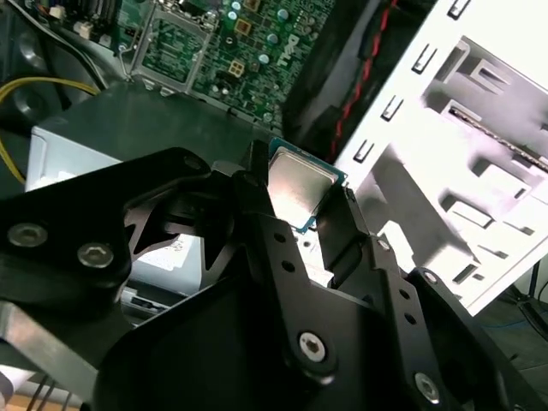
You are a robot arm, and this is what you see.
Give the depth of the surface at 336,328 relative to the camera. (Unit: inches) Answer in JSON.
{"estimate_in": 3.1}
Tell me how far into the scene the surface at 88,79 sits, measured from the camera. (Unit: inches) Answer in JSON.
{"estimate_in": 11.8}
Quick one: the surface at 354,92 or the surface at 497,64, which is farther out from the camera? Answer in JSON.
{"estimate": "surface at 497,64"}
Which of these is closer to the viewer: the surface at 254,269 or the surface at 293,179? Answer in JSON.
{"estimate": "surface at 254,269"}
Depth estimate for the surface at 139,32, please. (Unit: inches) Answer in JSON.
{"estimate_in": 10.7}
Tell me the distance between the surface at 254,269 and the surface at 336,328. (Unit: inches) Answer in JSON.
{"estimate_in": 0.9}
